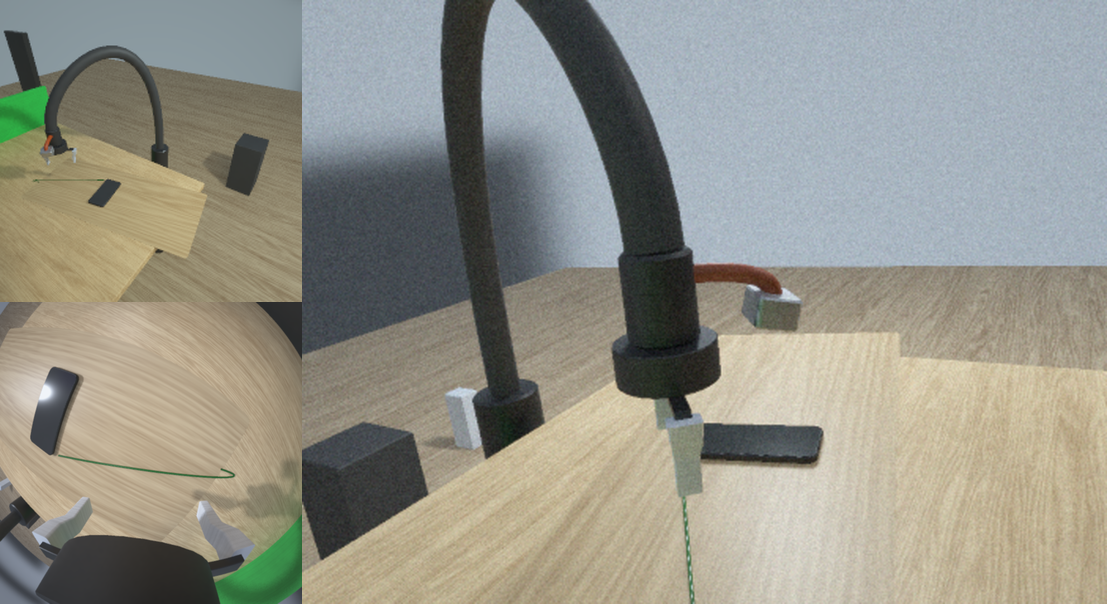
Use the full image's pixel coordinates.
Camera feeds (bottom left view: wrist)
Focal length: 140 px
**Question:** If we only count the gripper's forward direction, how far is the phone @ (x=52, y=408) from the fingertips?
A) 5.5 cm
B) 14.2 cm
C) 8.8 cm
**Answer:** C

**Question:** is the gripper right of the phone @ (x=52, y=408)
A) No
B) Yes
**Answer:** B

